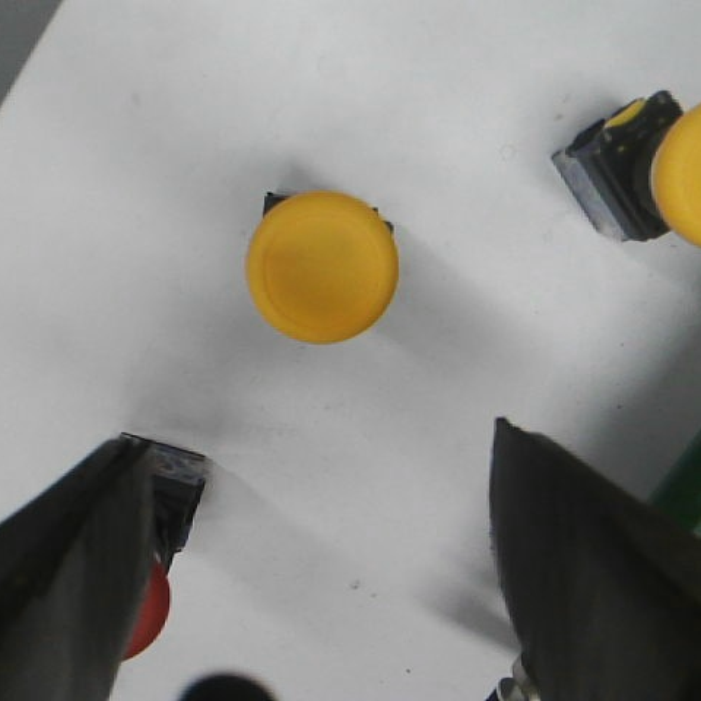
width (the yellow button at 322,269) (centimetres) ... 3.7
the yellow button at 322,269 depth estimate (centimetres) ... 17.5
